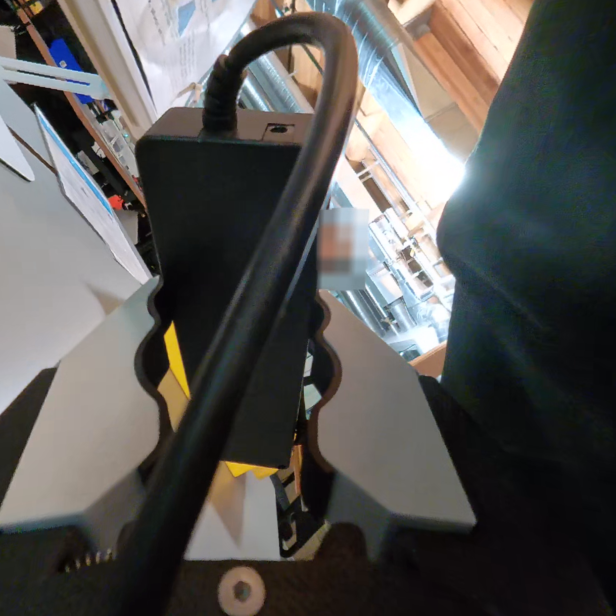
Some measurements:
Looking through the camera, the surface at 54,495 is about 2 inches away.
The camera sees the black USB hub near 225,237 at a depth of 4 inches.
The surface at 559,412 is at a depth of 4 inches.
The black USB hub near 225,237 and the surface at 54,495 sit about 3 inches from each other.
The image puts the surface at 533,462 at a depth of 4 inches.
